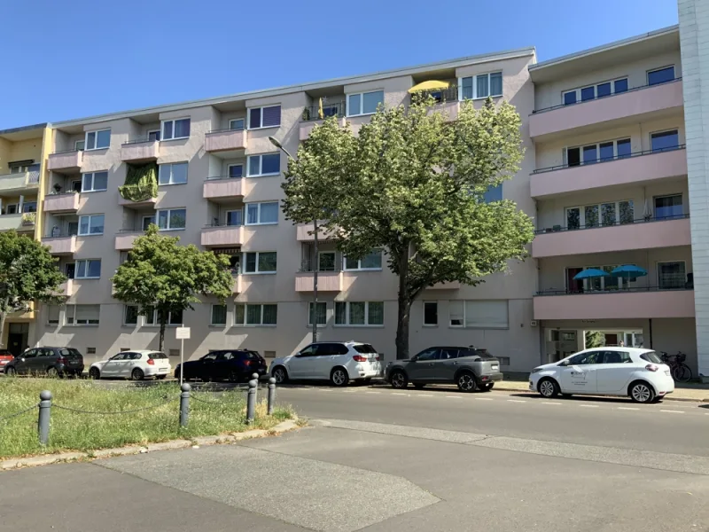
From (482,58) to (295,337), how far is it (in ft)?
55.6

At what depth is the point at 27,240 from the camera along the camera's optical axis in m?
32.8

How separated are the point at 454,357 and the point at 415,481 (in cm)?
1293

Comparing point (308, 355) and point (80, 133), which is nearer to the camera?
point (308, 355)

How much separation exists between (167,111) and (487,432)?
30900mm

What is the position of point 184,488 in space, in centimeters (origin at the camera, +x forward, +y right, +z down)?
(666, -193, 253)

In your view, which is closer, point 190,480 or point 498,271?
point 190,480

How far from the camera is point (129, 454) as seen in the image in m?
8.48

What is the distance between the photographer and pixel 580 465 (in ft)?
26.0

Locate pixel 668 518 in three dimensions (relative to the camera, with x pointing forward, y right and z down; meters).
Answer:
(5.53, 2.96, 2.38)

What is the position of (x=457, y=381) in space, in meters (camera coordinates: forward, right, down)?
(19.47, 3.43, 3.84)

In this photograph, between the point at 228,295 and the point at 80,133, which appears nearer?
the point at 228,295

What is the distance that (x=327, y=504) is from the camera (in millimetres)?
6031

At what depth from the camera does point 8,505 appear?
19.5 feet

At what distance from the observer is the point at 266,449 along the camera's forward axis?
9.02 metres

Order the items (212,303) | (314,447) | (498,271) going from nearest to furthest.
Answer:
(314,447) < (498,271) < (212,303)

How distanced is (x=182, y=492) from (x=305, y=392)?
12866mm

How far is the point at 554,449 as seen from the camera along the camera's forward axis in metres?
9.10

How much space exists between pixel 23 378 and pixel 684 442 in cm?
1748

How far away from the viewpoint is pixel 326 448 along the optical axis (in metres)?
9.29

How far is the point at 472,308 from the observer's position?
27797 mm

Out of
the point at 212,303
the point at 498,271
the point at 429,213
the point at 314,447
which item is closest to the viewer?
the point at 314,447

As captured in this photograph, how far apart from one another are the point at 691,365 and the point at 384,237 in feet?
44.3
